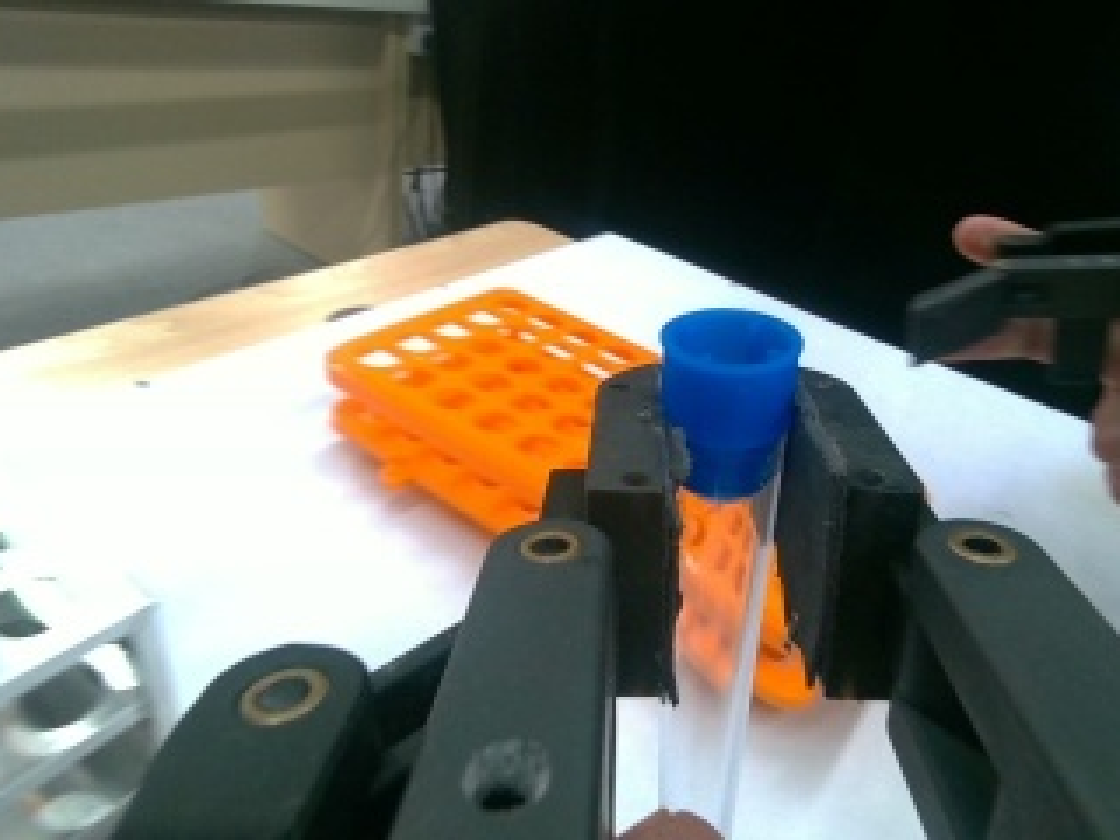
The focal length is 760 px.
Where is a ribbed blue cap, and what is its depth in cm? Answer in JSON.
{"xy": [736, 386], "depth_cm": 9.6}
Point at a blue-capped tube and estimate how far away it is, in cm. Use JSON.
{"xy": [726, 337], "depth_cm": 11.6}
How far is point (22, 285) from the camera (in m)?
1.746
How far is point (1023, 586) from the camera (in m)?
0.067
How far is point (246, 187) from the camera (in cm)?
161.0
